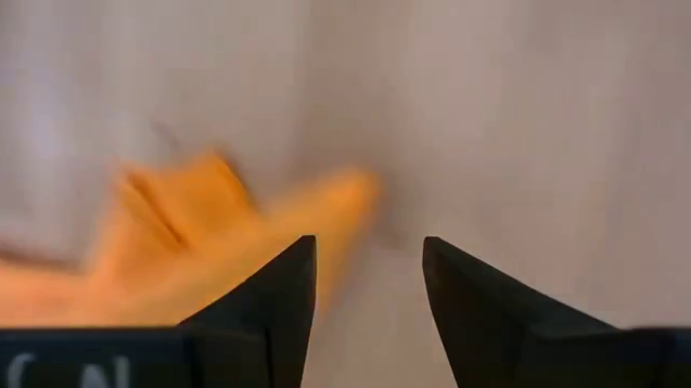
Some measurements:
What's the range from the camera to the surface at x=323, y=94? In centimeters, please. Roughly 16.0 centimeters
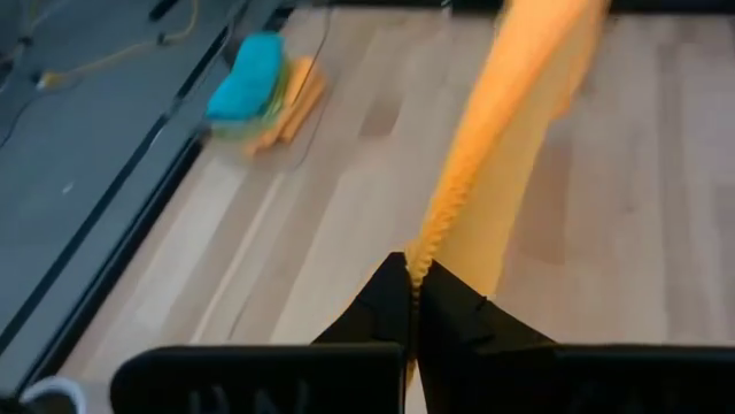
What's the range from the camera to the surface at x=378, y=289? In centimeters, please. Roughly 8.1 centimeters
